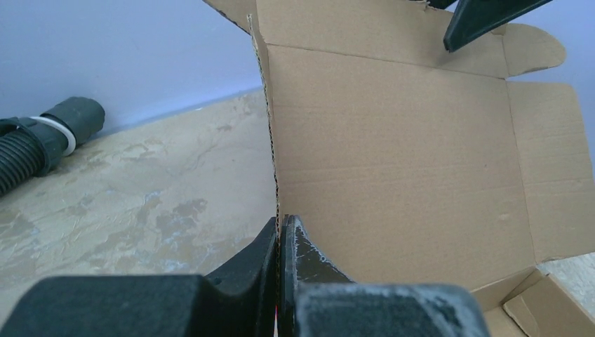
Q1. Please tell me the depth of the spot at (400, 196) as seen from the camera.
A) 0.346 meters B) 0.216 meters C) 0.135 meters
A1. B

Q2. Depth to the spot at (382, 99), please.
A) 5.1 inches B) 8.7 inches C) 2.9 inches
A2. B

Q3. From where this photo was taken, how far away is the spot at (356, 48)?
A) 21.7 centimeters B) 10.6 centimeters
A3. A

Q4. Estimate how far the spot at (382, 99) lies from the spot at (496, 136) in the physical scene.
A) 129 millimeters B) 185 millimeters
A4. A

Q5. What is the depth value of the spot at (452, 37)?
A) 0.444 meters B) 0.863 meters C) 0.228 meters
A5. C

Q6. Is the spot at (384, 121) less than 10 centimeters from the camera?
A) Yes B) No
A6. B

